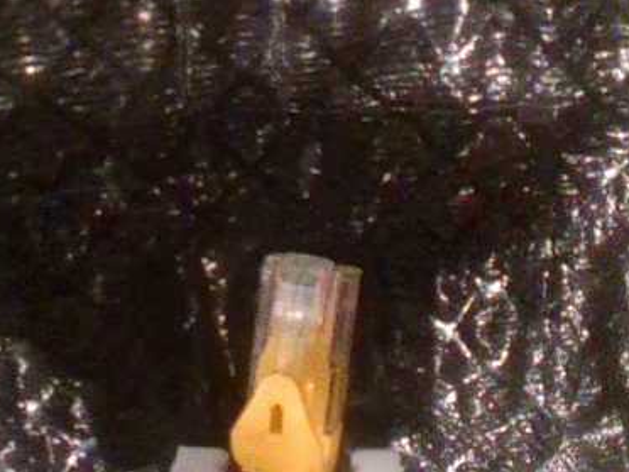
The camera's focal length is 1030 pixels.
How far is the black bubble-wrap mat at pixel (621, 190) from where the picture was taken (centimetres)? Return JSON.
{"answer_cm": 12.9}
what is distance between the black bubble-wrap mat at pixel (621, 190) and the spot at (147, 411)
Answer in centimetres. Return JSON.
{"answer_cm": 6.7}
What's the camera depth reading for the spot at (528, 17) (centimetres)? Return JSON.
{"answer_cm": 11.9}
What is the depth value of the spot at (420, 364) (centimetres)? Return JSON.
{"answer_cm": 13.8}
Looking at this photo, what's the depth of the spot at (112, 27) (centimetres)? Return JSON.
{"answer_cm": 11.4}
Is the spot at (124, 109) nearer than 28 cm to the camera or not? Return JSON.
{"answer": true}
